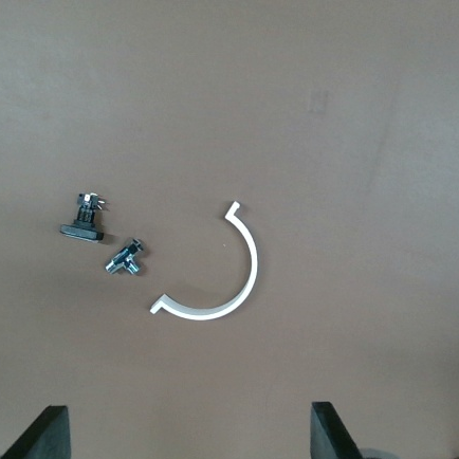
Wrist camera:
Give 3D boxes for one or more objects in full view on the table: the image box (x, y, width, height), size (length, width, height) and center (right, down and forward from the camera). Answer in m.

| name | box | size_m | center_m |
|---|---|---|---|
| white curved plastic piece | [150, 201, 108, 119] | [0.194, 0.096, 0.016] | [-0.017, 0.067, 0.568] |

